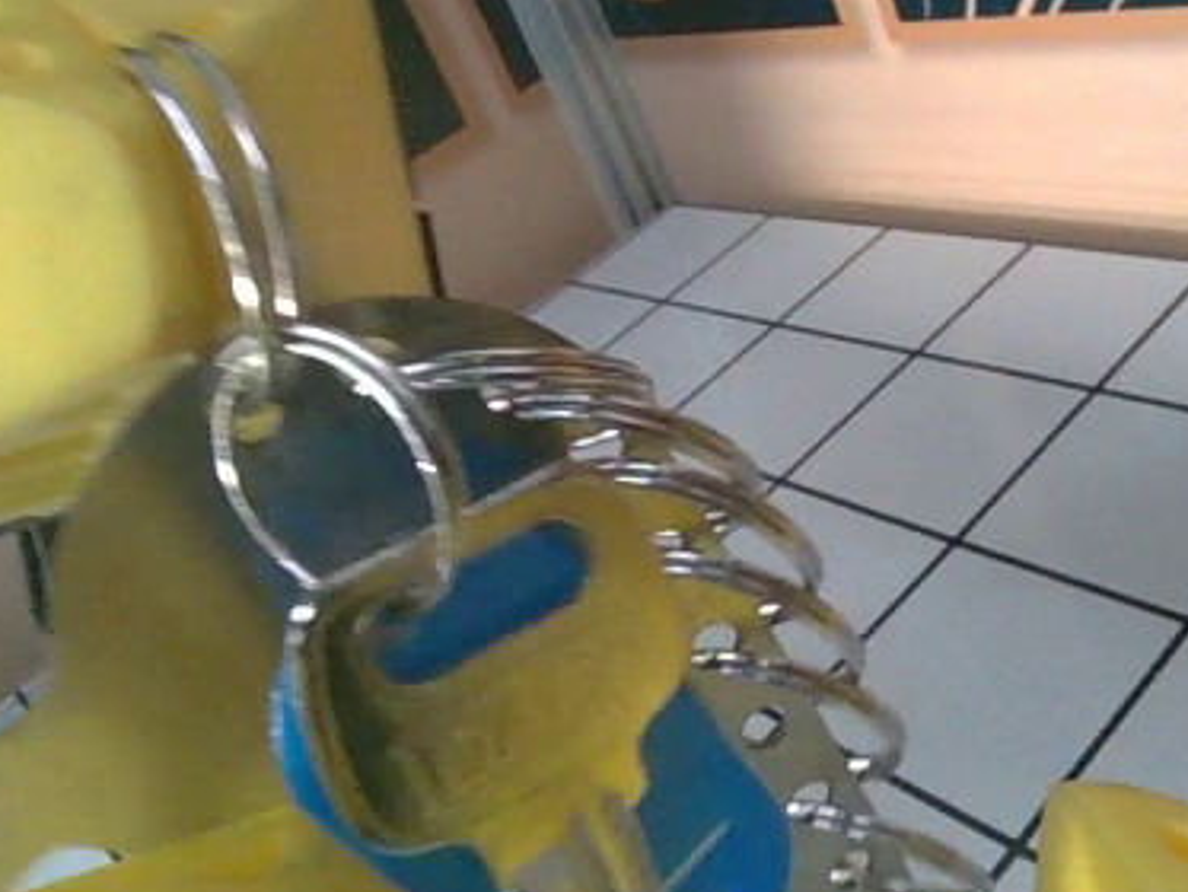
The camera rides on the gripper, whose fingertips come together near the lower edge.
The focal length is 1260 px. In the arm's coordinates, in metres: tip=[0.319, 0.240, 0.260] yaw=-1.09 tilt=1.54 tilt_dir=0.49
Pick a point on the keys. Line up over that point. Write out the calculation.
Keys: at (549, 810)
Where the gripper would land: below the image
Error right in the image ≈ -0.010 m
Error up in the image ≈ 0.002 m
Image right, in the arm's axes = (cos(yaw), sin(yaw)) = (cos(-1.09), sin(-1.09)) = (0.462, -0.887)
Image up, in the arm's axes = (-sin(yaw), cos(yaw)) = (0.887, 0.462)
Move = error right × image right + error up × image up = -0.010 × (0.462, -0.887) + 0.002 × (0.887, 0.462) = (-0.003, 0.010) m
New position = tip + move = (0.319, 0.240) + (-0.003, 0.010) = (0.316, 0.250) m
Distance to move = √((-0.003)² + 0.010²) = 0.010 m
Lined up before the move (within 0.02 m)? 0.010 < 0.02, so yes
